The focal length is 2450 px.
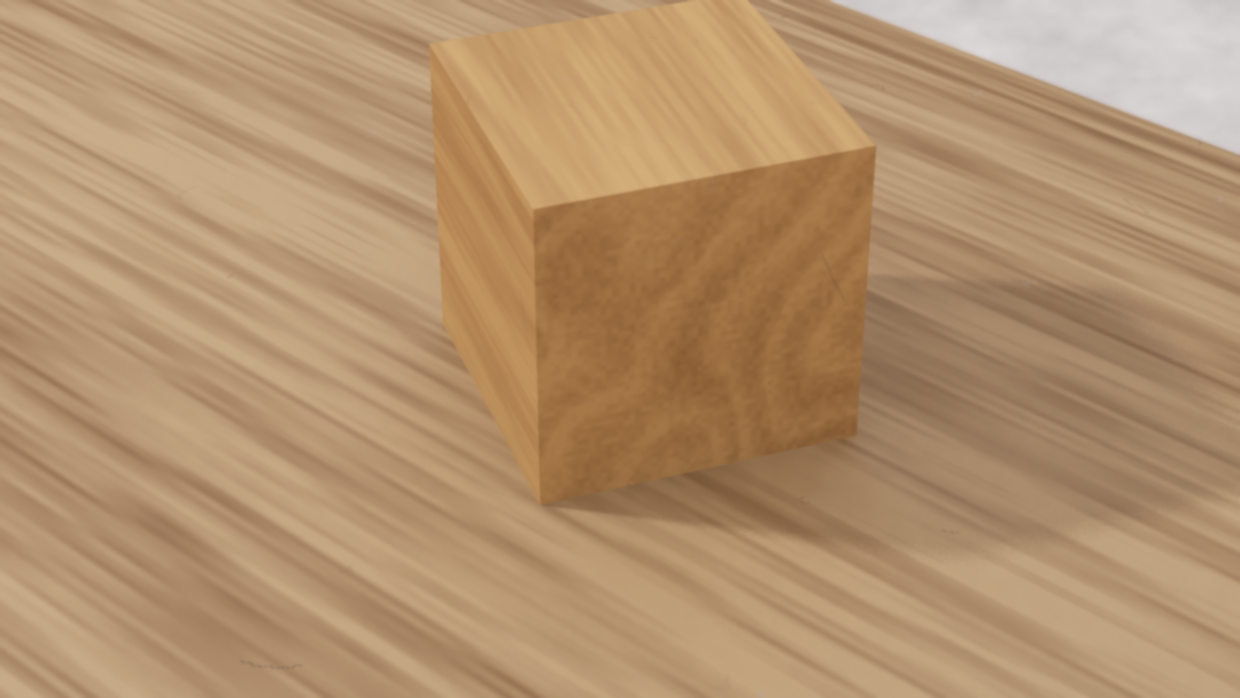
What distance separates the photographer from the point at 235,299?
0.47 metres

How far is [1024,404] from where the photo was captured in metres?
0.45

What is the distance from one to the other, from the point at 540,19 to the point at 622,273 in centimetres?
18.4

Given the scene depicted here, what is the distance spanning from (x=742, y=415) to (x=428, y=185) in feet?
0.37

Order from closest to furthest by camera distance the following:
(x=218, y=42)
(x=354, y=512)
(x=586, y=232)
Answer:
(x=586, y=232) → (x=354, y=512) → (x=218, y=42)

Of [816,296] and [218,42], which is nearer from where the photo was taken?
[816,296]

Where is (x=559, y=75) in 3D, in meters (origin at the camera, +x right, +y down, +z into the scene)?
(-0.011, -0.048, 0.424)

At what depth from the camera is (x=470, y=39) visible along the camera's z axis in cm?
43.5

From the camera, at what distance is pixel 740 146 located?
1.326 feet

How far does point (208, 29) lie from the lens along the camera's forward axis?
22.36 inches

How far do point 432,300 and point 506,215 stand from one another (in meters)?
0.07

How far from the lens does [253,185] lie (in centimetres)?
51.0

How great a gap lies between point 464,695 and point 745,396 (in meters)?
0.08

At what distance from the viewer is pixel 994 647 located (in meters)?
0.39

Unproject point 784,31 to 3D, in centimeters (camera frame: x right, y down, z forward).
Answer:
(3.8, -7.4, 56.7)

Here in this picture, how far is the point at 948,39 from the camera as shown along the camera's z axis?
2029 mm

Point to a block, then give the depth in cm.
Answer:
(650, 242), 39.9 cm

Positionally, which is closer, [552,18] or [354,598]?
[354,598]
